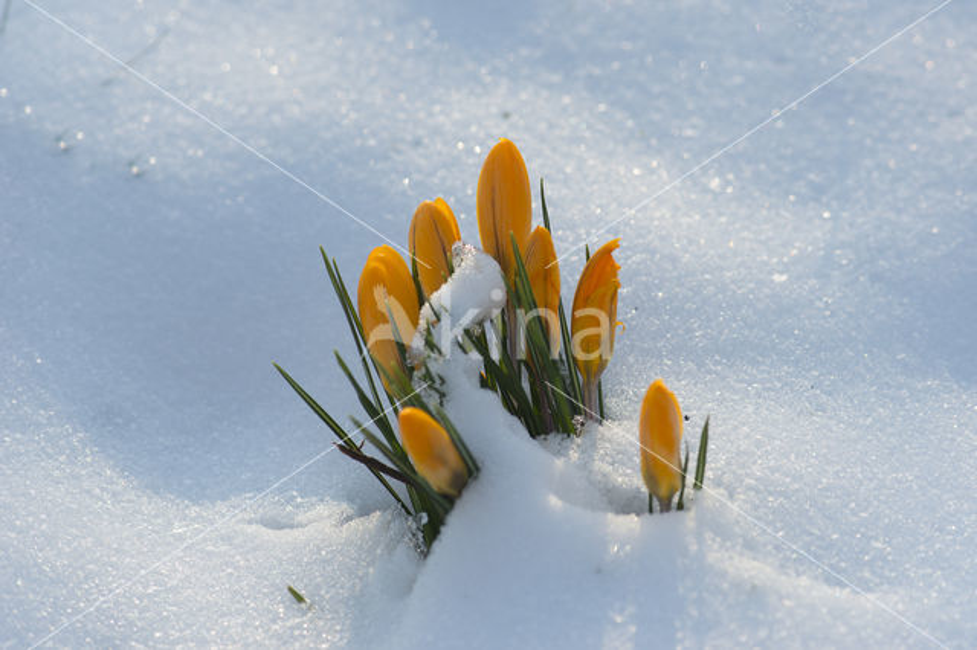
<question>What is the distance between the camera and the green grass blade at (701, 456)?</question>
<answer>The green grass blade at (701, 456) sits about 38.7 cm away.</answer>
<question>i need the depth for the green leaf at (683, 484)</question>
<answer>I'd estimate 38.5 cm.</answer>
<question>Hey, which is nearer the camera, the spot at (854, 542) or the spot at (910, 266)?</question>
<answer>The nearer one is the spot at (854, 542).</answer>
